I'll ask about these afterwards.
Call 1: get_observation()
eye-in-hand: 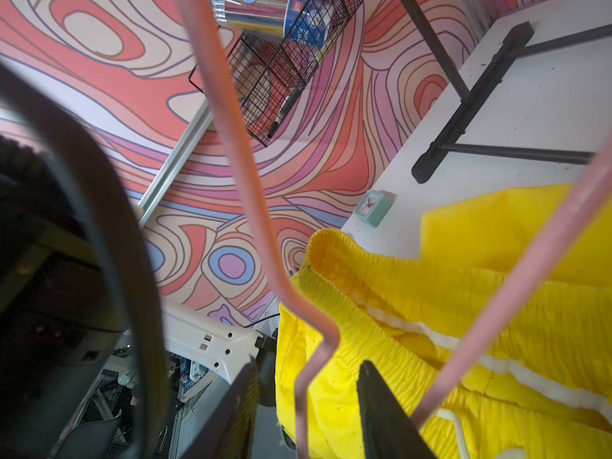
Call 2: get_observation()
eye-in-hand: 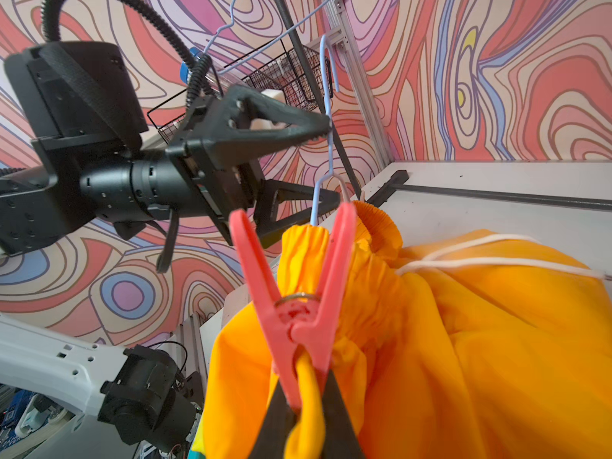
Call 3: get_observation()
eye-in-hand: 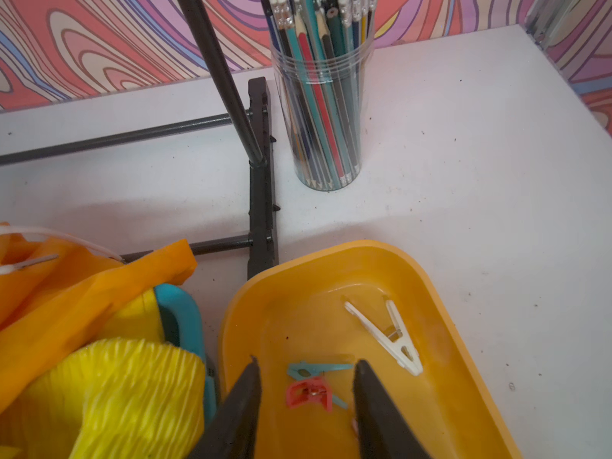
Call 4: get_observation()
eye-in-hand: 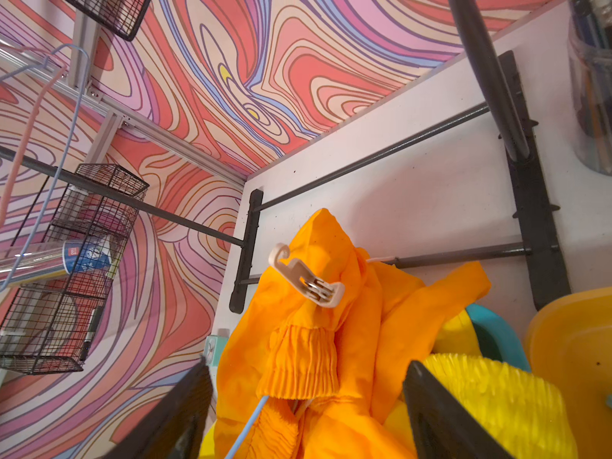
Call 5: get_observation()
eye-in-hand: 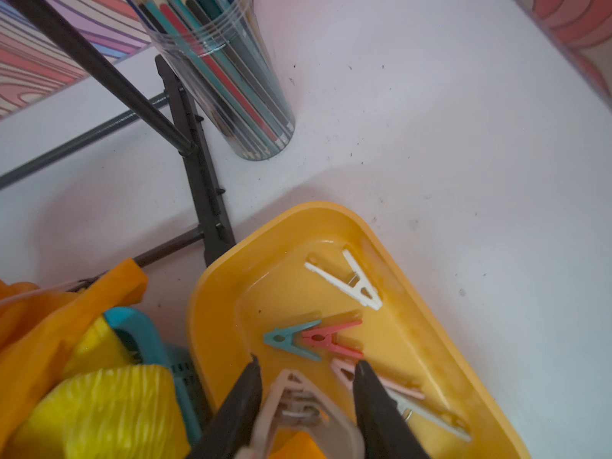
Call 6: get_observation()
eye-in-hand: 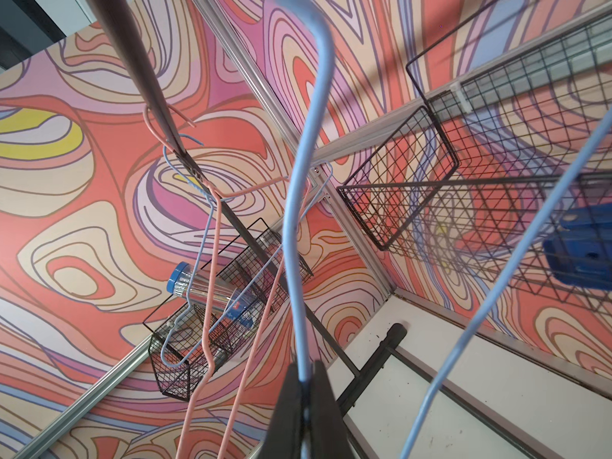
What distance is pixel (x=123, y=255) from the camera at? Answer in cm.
The depth is 59.2cm.
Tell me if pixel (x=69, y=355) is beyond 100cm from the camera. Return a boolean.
False
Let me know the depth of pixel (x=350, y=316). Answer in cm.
Approximately 81.4cm.
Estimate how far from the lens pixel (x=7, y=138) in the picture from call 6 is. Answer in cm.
50.8cm from the camera.
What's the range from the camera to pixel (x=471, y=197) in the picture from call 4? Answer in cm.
Depth: 32.9cm.
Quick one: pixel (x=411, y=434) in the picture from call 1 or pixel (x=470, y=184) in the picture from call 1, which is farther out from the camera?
The farther one is pixel (x=470, y=184) in the picture from call 1.
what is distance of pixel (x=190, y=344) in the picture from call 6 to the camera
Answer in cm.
Roughly 63.7cm.
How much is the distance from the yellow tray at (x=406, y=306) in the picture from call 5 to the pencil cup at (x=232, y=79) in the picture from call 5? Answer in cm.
22.2cm
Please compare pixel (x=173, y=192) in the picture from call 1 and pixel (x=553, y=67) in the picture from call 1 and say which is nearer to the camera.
Pixel (x=553, y=67) in the picture from call 1 is the nearer one.
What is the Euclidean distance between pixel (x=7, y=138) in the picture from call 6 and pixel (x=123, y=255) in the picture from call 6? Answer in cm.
About 29.2cm apart.
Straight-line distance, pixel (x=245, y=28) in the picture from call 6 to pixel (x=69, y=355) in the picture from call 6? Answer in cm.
77.9cm or so.
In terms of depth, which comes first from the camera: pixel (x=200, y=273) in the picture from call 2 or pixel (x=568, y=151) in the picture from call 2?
Going with pixel (x=568, y=151) in the picture from call 2.
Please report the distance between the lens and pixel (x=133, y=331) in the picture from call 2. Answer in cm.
Roughly 63.7cm from the viewpoint.
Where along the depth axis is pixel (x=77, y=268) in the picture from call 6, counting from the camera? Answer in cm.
Roughly 56.4cm from the viewpoint.
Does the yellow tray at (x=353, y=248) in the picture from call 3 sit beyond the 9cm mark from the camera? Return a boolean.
True
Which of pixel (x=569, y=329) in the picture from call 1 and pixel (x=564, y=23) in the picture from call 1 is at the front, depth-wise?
Pretty sure it's pixel (x=569, y=329) in the picture from call 1.
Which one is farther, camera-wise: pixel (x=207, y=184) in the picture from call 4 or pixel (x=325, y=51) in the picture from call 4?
Pixel (x=207, y=184) in the picture from call 4 sits farther back.
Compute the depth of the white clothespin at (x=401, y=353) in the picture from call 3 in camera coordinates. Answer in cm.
22.1cm from the camera.
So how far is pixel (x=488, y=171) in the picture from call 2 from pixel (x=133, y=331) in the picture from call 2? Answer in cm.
Estimated: 89.0cm.
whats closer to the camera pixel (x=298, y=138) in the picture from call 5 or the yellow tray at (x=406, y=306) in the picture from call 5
The closer one is the yellow tray at (x=406, y=306) in the picture from call 5.
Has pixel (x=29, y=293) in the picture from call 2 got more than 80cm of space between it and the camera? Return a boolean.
False
